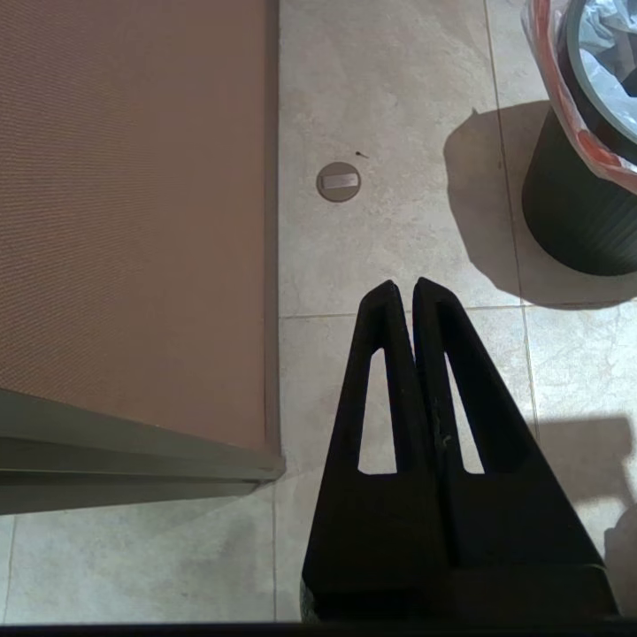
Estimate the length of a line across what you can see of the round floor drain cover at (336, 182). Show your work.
Actual size ≈ 5.8 cm
Edges: (317, 182), (360, 182)
Size in pixels = 360 - 317 = 43 px
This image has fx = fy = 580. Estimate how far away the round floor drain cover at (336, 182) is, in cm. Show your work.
Distance = focal length · actual size / size in pixels = 580 · 5.8 / 43 = 78.2 cm
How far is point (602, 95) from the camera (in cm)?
48.9
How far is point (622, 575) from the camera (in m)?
0.62
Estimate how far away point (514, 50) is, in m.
0.80
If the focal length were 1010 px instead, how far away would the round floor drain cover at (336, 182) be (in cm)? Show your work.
Distance = focal length · actual size / size in pixels = 1010 · 5.8 / 43 = 136.2 cm
